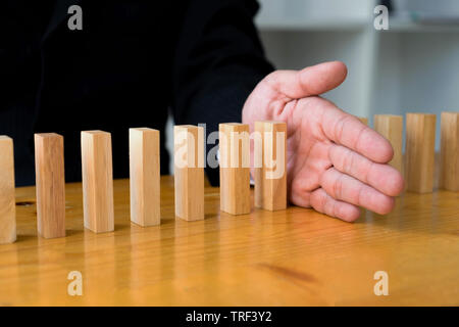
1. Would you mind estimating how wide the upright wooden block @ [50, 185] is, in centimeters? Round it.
2 cm
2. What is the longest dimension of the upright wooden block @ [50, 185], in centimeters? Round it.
7 cm
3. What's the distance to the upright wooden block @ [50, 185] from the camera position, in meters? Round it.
0.60 m
